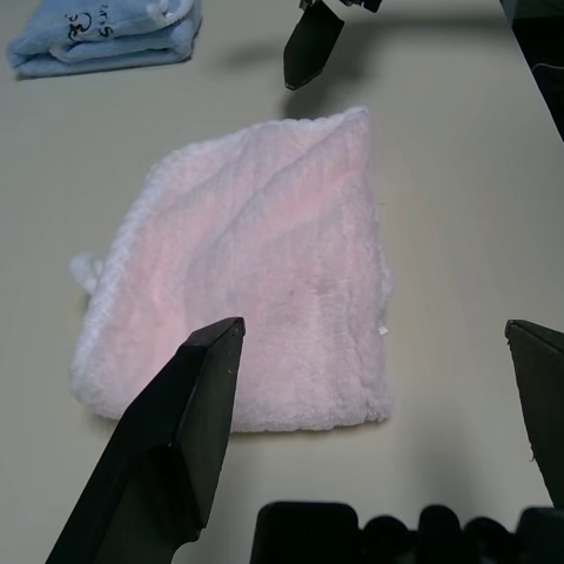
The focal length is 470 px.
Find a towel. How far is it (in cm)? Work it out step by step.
Position in the image: (71, 35)
Endpoints: (15, 38), (193, 38)
Size in pixels = 193 - 15 = 178 px
Actual size ≈ 16.0 cm
Distance = focal length × actual size / size in pixels = 470 × 16.0 / 178 = 42.2 cm
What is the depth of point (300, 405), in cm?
18.1
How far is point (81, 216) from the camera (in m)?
0.28
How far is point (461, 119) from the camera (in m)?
0.31
